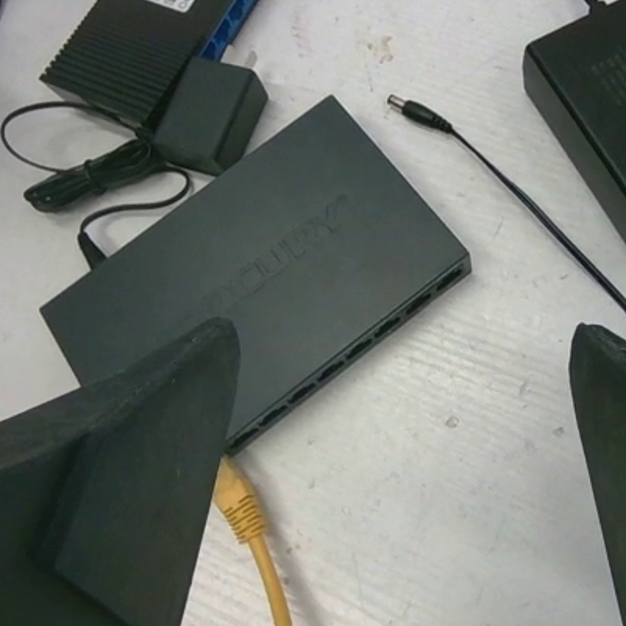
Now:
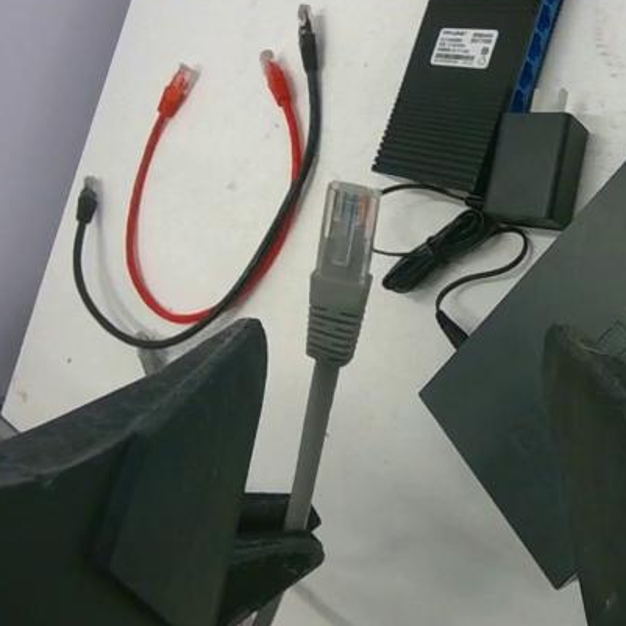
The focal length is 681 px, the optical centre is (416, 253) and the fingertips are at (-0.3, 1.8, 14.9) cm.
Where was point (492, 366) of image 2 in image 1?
[127, 288]
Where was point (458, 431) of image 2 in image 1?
[76, 350]
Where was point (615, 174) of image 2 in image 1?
[281, 132]
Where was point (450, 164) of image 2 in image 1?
[127, 91]
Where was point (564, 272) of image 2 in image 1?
[215, 210]
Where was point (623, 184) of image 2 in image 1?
[285, 143]
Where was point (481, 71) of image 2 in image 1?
[180, 14]
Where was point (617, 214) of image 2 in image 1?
[274, 168]
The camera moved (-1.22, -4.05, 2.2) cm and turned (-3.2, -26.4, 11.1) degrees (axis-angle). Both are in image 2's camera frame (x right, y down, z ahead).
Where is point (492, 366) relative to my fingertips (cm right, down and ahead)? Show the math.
In image 1: (127, 288)
Lens distortion: small
With the camera's turn undone = (127, 288) rotated by (3.2, 26.4, -11.1) degrees = (462, 270)
Parallax in y = 270 - 366 = -96 px
Pixels from centre = 270 - 253 = 17 px
Depth = (focal length · move down - pixels from centre · move ahead) / parallax = (681 · (-4.05) - 17 · 2.2) / (-96) = (-2758.05 - 37.4) / (-96) = -2795.45 / (-96) = 29.1 cm
Right of the camera = (x - centre x) · depth / focal length = (492 - 416) · 29.1 / 681 = 3.2 cm
Down from the camera = (y - centre y) · depth / focal length = (366 - 253) · 29.1 / 681 = 4.8 cm
From the fingertips = (right, down, depth) - fingertips = (3.2, 4.8, 29.1) - (-0.3, 1.8, 14.9) = (3.5, 3.0, 14.2) cm
Would the fingertips close on that exact spot? no
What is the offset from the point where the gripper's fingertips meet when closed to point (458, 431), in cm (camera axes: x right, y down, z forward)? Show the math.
In image 1: (76, 350)
Lens distortion: small
With the camera's turn undone = (76, 350) rotated by (3.2, 26.4, -11.1) degrees = (432, 331)
Parallax in y = 331 - 431 = -100 px
Pixels from centre = 331 - 253 = 78 px
Depth = (focal length · move down - pixels from centre · move ahead) / parallax = (681 · (-4.05) - 78 · 2.2) / (-100) = (-2758.05 - 171.6) / (-100) = -2929.65 / (-100) = 29.3 cm
Right of the camera = (x - centre x) · depth / focal length = (458 - 416) · 29.3 / 681 = 1.8 cm
Down from the camera = (y - centre y) · depth / focal length = (431 - 253) · 29.3 / 681 = 7.7 cm
From the fingertips = (right, down, depth) - fingertips = (1.8, 7.7, 29.3) - (-0.3, 1.8, 14.9) = (2.1, 5.9, 14.4) cm
Would the fingertips close on that exact spot? no
